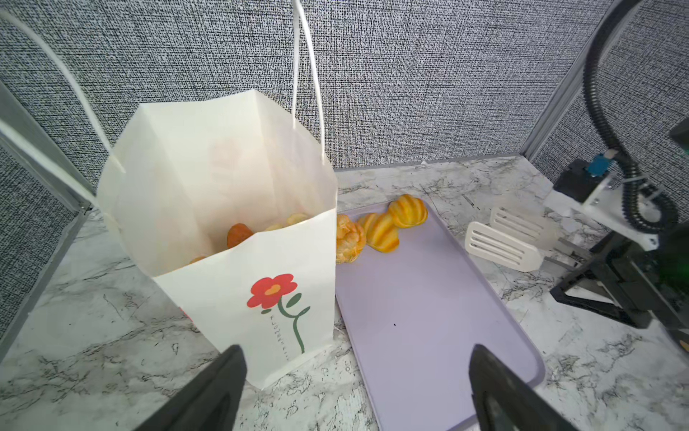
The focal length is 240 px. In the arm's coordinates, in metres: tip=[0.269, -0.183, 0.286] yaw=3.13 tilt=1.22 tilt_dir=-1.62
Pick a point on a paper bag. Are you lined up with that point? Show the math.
Paper bag: pixel (243, 299)
Going straight down, the gripper lands at: (328, 426)
Offset right in the picture ≈ -0.070 m
Offset up in the picture ≈ 0.048 m
Picture right, in the arm's axes = (cos(yaw), sin(yaw)) = (cos(3.13), sin(3.13)) = (-1.000, 0.012)
Picture up, in the arm's axes = (-sin(yaw), cos(yaw)) = (-0.012, -1.000)
Move = offset right · picture right + offset up · picture up = -0.070 · (-1.000, 0.012) + 0.048 · (-0.012, -1.000) = (0.069, -0.049) m
Goal = tip + move = (0.269, -0.183) + (0.069, -0.049) = (0.338, -0.232) m
Length of the move = √(0.069² + (-0.049)²) = 0.085 m
Lined up (within 0.02 m)? 0.085 ≥ 0.02, so no
